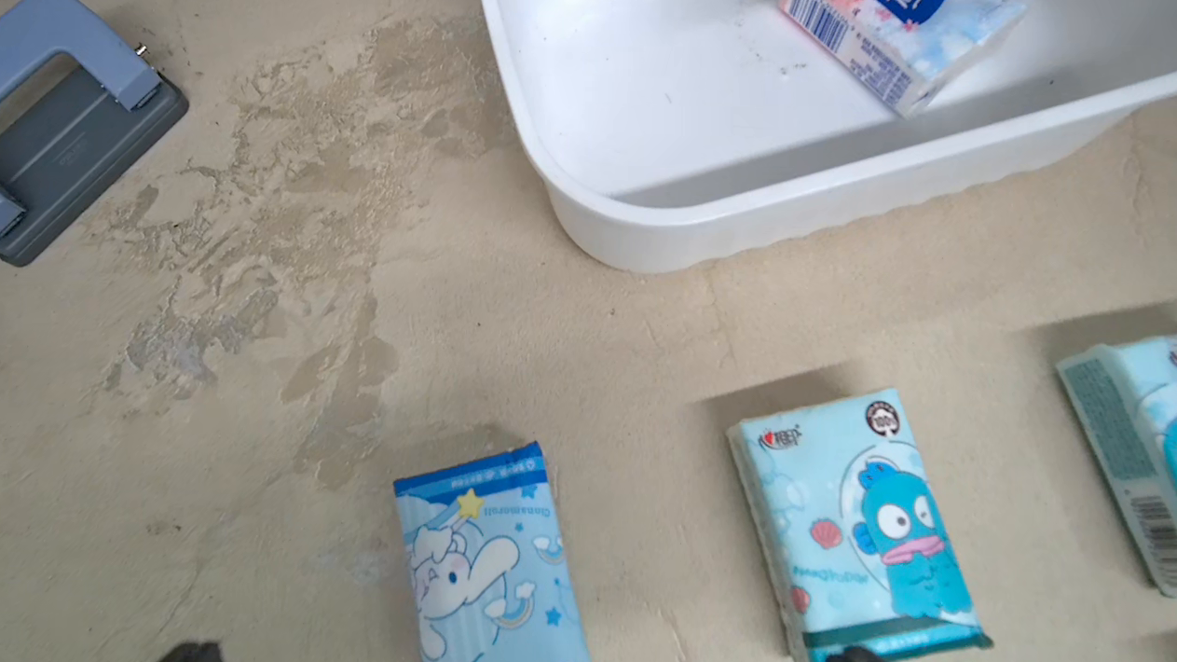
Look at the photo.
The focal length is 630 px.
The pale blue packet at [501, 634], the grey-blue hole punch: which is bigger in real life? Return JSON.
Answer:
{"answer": "grey-blue hole punch"}
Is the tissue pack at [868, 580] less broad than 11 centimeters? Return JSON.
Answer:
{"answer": true}
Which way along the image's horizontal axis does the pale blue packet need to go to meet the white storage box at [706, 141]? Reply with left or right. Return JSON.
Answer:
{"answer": "right"}
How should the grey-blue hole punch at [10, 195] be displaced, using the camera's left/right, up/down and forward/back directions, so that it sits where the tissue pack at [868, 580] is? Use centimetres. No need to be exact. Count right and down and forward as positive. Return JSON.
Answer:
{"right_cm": 33, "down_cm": 12, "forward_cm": -9}
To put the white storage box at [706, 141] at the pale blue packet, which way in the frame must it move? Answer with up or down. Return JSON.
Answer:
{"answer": "down"}
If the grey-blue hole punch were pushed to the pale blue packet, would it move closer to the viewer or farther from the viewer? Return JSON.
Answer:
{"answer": "closer"}
